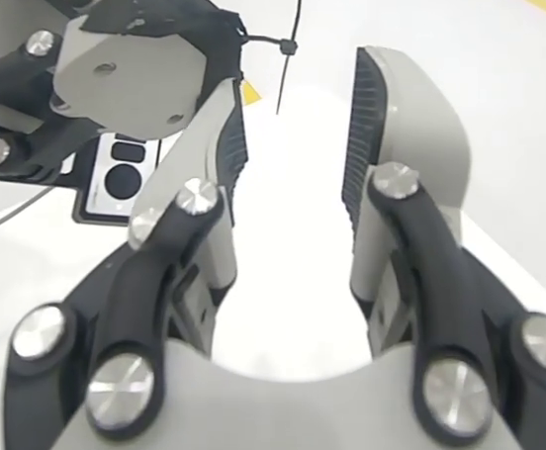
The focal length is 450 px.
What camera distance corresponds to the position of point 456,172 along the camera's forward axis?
91 mm

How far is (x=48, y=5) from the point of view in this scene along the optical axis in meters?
0.13

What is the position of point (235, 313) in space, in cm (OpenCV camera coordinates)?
(-2.8, 6.0, 38.5)

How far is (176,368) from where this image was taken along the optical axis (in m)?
0.07

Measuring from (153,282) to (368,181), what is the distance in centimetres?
4.3

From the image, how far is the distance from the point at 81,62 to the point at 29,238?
347mm

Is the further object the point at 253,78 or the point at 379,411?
the point at 253,78

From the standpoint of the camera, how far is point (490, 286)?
0.263 feet

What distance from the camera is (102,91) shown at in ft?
0.38

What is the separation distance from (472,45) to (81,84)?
1.84 meters

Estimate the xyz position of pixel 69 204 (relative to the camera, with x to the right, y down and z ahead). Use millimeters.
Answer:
(-186, -25, 428)

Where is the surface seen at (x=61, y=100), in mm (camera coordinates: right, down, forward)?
(-60, -36, 124)

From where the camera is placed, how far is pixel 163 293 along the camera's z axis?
0.254 ft

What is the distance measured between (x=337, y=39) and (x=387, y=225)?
1683 mm

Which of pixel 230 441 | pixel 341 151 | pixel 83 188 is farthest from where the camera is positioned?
pixel 341 151

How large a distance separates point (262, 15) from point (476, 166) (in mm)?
984

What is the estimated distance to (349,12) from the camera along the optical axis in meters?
1.68

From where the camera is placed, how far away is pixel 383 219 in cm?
8.6

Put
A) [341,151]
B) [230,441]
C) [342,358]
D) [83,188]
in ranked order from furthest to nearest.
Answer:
[341,151]
[342,358]
[83,188]
[230,441]

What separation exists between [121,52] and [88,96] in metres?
0.02

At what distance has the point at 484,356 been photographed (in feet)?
0.23

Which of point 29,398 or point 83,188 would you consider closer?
point 29,398

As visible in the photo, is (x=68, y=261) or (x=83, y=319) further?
(x=68, y=261)
